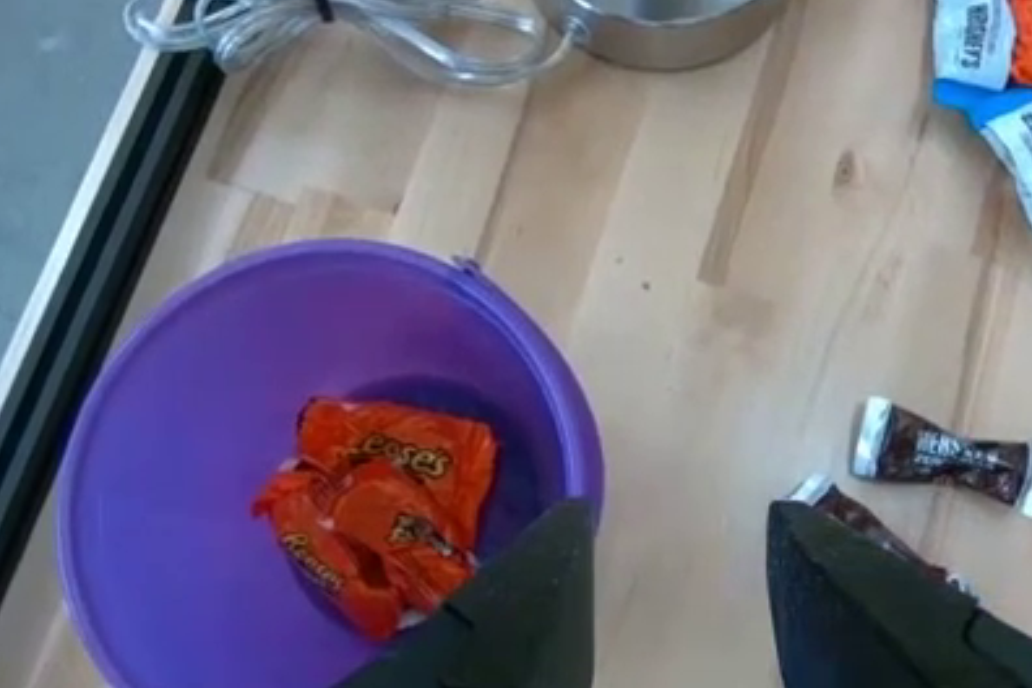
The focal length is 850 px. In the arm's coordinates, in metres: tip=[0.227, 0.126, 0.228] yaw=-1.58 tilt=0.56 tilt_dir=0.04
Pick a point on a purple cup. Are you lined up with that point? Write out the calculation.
Purple cup: pixel (155, 433)
Going straight down, the gripper lands at: (655, 559)
Error right in the image: about -0.154 m
Error up in the image: about 0.038 m
Image right, in the arm's axes = (cos(yaw), sin(yaw)) = (cos(-1.58), sin(-1.58)) = (-0.009, -1.000)
Image up, in the arm's axes = (-sin(yaw), cos(yaw)) = (1.000, -0.009)
Move = error right * image right + error up * image up = -0.154 * (-0.009, -1.000) + 0.038 * (1.000, -0.009) = (0.039, 0.154) m
New position = tip + move = (0.227, 0.126) + (0.039, 0.154) = (0.266, 0.280) m
Distance to move = sqrt(0.039^2 + 0.154^2) = 0.159 m
Lined up (within 0.02 m)? 0.159 >= 0.02, so no
